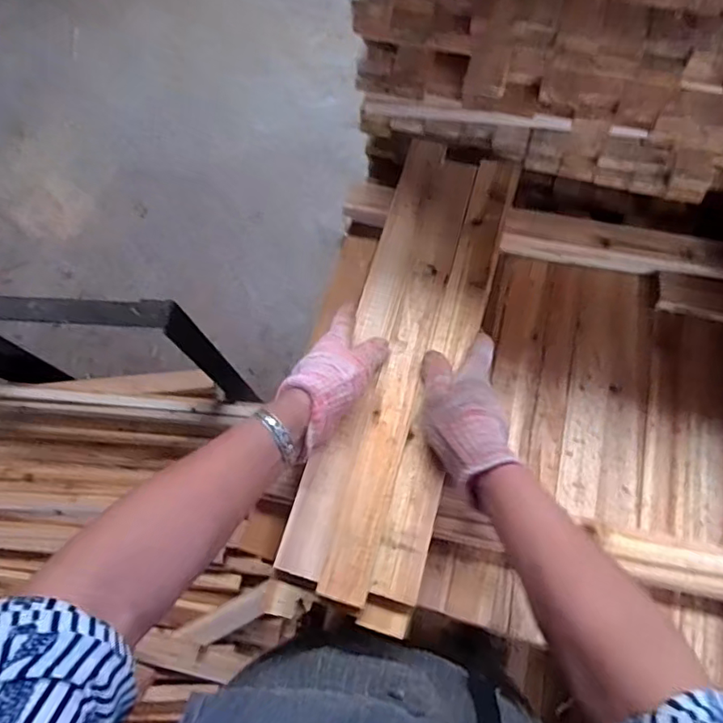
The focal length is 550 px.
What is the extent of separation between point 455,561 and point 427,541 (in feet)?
0.259

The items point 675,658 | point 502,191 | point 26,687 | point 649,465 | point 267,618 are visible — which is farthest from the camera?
point 267,618

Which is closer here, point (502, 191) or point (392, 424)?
point (392, 424)

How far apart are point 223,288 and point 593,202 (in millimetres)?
1929

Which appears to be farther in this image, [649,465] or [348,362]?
[649,465]

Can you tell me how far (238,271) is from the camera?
2.409 m

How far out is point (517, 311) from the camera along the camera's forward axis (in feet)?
2.116

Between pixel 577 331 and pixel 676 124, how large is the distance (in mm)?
242

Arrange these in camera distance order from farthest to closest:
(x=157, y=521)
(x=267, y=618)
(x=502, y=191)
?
(x=267, y=618) > (x=502, y=191) > (x=157, y=521)

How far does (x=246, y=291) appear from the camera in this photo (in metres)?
2.432

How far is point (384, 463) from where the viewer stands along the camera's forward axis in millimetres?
510

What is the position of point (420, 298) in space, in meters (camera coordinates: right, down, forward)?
(0.063, -0.068, 0.578)

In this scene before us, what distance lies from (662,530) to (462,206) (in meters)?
0.399

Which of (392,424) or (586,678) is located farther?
(392,424)

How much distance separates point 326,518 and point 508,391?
0.250 m

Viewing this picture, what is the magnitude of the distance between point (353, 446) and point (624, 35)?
477mm

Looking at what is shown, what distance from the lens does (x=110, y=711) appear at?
0.308 meters

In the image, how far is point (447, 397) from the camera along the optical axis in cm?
48.8

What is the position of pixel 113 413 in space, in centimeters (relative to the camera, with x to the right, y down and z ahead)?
(-45.8, 9.6, 102.3)

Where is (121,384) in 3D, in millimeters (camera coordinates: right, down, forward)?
(-484, 46, 1115)

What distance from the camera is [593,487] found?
563 millimetres

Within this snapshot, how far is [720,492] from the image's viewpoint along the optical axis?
556 mm

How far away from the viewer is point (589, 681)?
34.1 cm
